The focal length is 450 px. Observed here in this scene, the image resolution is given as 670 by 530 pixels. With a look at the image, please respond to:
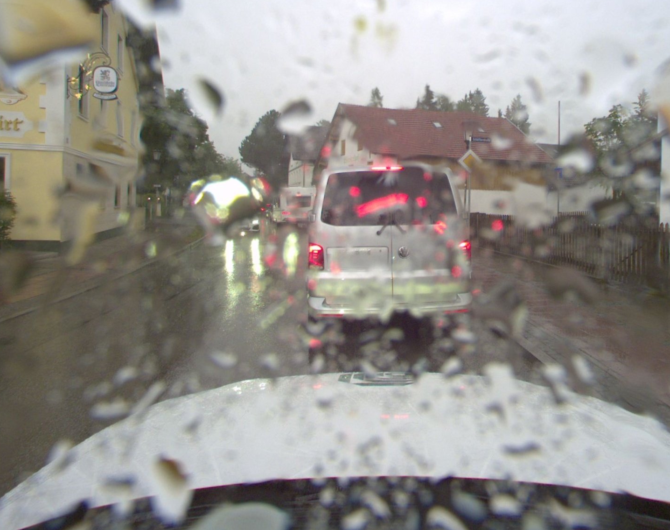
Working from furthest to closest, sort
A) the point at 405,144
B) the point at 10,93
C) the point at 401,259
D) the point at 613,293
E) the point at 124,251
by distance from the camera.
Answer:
the point at 405,144 > the point at 124,251 > the point at 10,93 > the point at 613,293 > the point at 401,259

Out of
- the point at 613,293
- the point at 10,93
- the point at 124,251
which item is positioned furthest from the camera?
the point at 124,251

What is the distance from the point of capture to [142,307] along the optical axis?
736cm

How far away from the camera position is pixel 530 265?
10.1 metres

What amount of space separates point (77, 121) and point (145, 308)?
921 centimetres

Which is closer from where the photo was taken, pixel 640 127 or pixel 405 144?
pixel 640 127

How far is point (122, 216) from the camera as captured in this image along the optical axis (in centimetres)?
2030

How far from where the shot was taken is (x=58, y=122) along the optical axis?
40.5 feet

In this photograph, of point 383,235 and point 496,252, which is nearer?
point 383,235

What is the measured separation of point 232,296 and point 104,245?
9.86m

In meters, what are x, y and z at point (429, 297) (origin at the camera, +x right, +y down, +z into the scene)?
(1.03, 0.33, 4.85)

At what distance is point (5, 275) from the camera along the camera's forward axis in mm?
12288

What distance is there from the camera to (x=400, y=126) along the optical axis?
3359 cm

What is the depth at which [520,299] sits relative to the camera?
628 centimetres

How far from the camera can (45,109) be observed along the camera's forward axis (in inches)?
481

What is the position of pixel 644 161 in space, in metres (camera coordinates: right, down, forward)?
(13.70, -4.46, 18.52)

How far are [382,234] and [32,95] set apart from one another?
1196cm

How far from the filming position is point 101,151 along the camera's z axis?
16440 millimetres

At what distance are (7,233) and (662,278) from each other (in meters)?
13.7

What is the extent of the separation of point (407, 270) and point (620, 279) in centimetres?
454

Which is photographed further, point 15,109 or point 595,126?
point 595,126

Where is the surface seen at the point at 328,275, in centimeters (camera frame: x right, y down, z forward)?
(-5, 9, 490)

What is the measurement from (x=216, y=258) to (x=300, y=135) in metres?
49.2
